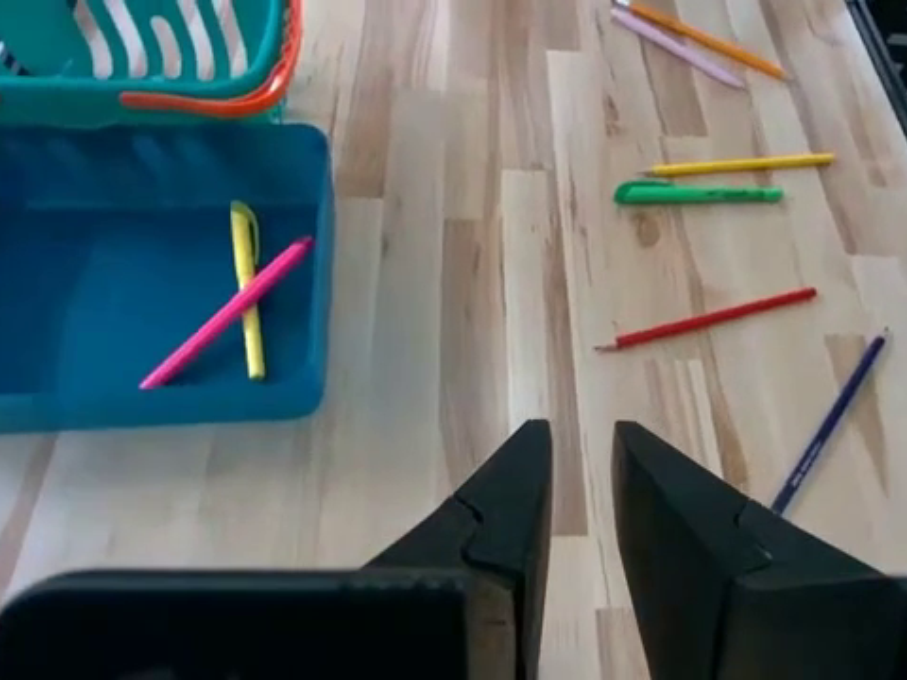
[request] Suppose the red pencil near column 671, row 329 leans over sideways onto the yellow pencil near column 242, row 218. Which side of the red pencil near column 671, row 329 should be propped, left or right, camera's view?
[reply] left
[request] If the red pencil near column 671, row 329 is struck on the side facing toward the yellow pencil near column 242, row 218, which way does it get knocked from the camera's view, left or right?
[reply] right
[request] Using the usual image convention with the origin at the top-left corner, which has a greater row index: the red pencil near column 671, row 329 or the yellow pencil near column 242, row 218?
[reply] the red pencil
